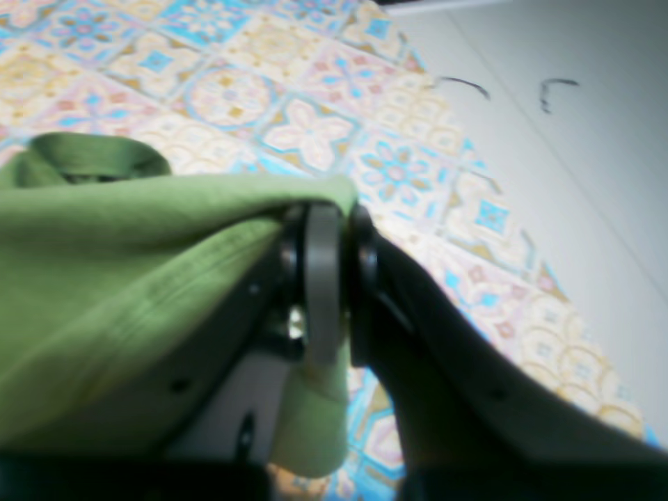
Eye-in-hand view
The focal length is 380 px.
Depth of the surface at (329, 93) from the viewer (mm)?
I'd estimate 377 millimetres.
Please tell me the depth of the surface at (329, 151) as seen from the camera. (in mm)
About 342 millimetres from the camera.
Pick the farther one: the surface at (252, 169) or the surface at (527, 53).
Farther: the surface at (527, 53)
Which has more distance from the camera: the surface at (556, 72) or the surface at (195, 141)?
My answer is the surface at (556, 72).
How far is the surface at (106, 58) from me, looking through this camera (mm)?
It's about 374 millimetres away.
